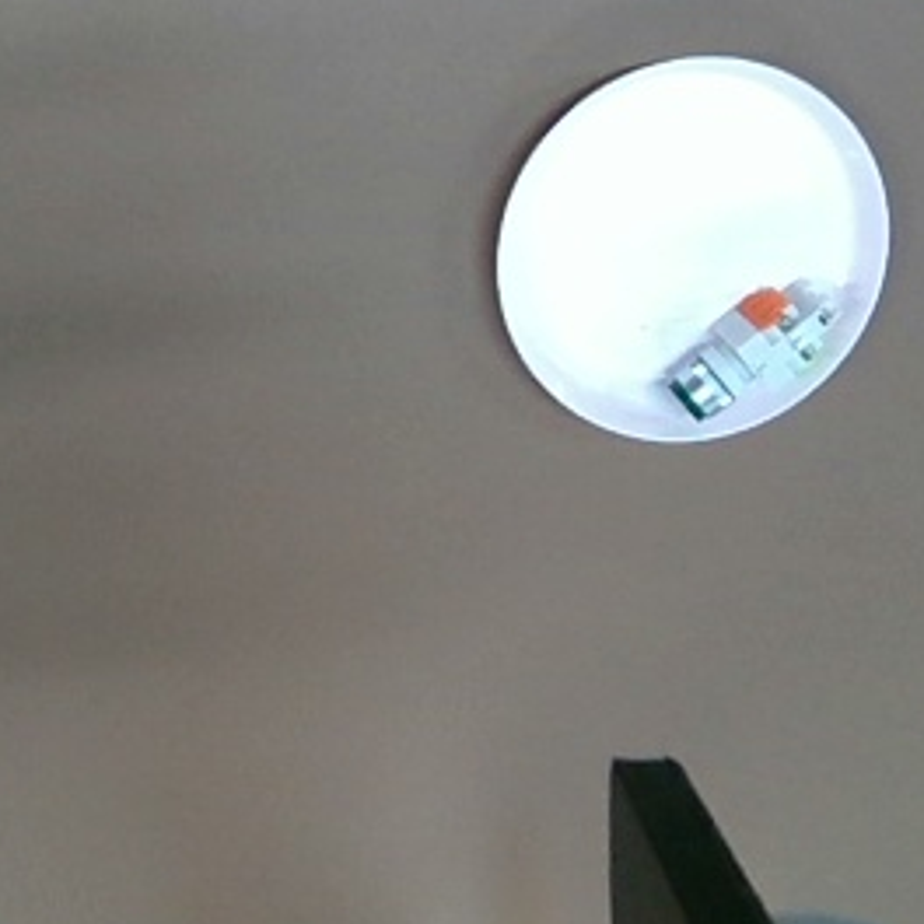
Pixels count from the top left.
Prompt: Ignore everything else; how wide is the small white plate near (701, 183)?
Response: 187 millimetres or so.

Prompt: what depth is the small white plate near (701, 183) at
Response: The small white plate near (701, 183) sits about 636 millimetres away.

